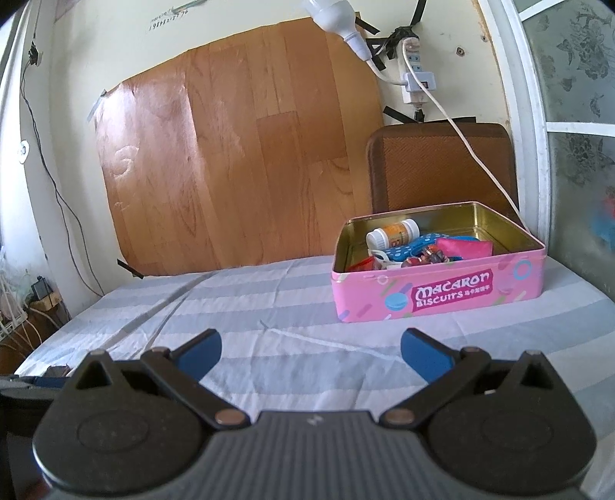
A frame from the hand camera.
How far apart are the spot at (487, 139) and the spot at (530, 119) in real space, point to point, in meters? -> approximately 0.144m
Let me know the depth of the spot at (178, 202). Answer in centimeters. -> approximately 64.7cm
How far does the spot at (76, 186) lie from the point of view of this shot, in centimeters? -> approximately 65.4cm
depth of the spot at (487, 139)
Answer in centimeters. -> approximately 52.6cm
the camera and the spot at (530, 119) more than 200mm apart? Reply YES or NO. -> YES
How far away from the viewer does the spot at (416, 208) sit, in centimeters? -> approximately 58.3cm
